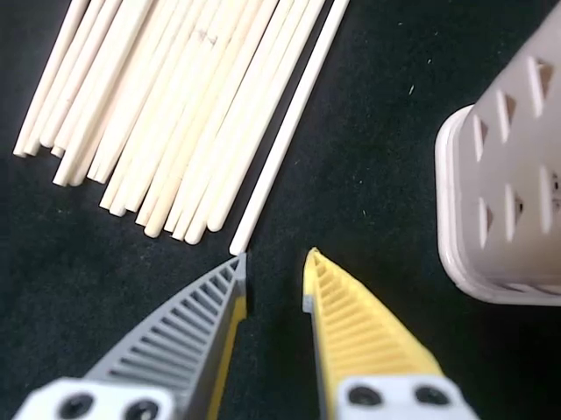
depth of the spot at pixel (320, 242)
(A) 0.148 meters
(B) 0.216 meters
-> (A) 0.148 meters
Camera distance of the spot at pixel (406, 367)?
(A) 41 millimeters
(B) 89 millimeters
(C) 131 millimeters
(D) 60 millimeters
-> (B) 89 millimeters
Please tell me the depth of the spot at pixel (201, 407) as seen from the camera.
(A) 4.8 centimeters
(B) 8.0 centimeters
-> (B) 8.0 centimeters
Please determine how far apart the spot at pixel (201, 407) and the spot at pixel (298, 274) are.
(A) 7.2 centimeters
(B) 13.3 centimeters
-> (A) 7.2 centimeters
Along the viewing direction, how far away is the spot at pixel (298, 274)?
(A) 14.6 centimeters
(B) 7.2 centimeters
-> (A) 14.6 centimeters
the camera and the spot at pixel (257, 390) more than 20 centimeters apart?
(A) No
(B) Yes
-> (A) No
